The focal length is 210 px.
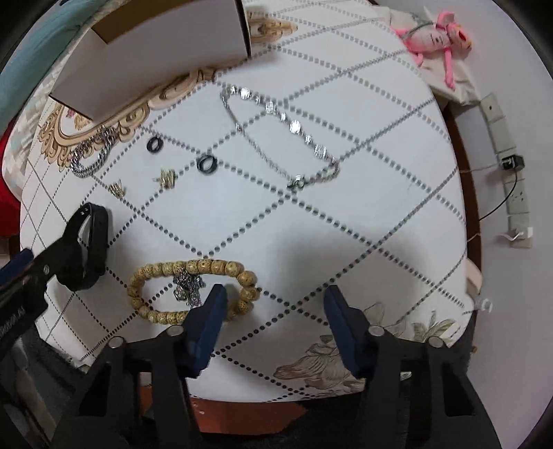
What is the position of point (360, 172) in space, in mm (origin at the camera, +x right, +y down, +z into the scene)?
(53, -39, 122)

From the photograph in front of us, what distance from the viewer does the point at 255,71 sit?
126 millimetres

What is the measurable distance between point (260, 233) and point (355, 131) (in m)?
0.092

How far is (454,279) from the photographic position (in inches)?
4.59

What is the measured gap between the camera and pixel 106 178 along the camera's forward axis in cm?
13.1

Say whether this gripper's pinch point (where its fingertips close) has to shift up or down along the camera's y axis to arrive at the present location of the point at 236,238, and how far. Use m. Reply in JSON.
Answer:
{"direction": "up", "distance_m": 0.034}

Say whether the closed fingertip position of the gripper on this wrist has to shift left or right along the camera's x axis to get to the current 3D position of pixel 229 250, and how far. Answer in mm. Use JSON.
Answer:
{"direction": "left", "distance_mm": 28}

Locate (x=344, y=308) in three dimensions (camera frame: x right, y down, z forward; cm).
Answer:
(3.2, 3.4, 9.1)

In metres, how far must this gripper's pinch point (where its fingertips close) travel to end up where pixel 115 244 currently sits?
0.127

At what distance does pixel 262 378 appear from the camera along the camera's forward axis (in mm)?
124

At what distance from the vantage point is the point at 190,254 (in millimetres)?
127

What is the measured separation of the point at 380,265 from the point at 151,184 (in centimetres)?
16.1

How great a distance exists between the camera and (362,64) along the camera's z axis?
122mm

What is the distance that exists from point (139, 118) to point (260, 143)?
0.110m

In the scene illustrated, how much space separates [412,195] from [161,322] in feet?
0.621

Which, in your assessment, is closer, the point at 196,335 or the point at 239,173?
the point at 196,335

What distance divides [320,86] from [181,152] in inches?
4.27

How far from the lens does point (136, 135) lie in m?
0.130

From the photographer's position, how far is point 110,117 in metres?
0.133

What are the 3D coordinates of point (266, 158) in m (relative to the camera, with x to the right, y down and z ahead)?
(-0.005, -0.046, 0.125)

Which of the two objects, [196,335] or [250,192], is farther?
[250,192]

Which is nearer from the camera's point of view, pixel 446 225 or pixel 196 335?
pixel 196 335

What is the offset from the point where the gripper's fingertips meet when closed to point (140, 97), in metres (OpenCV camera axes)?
(-0.120, -0.158, 0.002)

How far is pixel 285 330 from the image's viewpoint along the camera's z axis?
123 mm

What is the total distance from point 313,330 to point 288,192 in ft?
0.284
